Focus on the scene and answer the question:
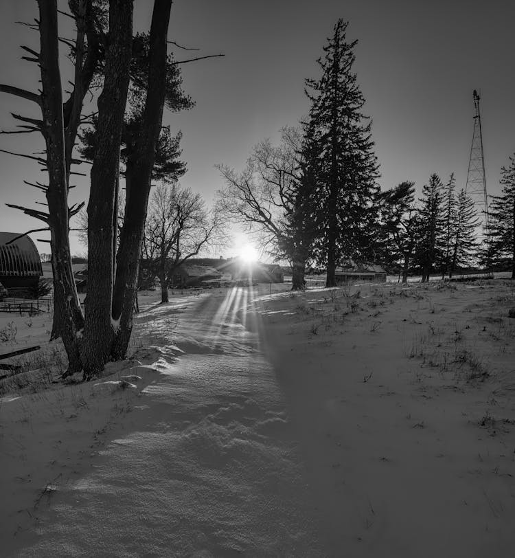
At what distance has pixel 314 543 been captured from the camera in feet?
5.75

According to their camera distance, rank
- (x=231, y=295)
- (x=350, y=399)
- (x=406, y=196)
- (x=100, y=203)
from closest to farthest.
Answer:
1. (x=350, y=399)
2. (x=100, y=203)
3. (x=231, y=295)
4. (x=406, y=196)

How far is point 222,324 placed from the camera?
27.2 ft

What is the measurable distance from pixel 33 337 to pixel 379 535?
14.0m

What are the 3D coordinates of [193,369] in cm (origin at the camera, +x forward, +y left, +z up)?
(437, 107, -152)

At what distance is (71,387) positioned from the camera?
389 centimetres

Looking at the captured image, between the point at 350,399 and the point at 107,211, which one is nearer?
the point at 350,399

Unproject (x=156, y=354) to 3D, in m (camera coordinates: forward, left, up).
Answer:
(5.00, 1.94, -1.46)

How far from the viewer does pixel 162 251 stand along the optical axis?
23.7m

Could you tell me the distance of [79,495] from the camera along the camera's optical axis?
195 cm

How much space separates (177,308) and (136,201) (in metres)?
8.11

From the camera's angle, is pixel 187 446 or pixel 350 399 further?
pixel 350 399

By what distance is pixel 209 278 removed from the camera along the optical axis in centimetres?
5191

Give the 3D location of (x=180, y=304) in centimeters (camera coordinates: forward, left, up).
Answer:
(1405, 418, -139)

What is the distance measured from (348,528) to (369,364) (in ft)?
9.44

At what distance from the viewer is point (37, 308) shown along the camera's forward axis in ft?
66.7

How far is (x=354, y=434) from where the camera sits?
2840 mm

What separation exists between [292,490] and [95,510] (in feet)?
4.84

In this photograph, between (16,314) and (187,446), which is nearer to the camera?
(187,446)

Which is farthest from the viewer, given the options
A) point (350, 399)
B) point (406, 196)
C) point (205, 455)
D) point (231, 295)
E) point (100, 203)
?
point (406, 196)

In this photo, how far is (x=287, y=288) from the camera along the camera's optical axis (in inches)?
890

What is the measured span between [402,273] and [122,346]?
33.5 metres

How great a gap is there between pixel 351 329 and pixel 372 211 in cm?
1444
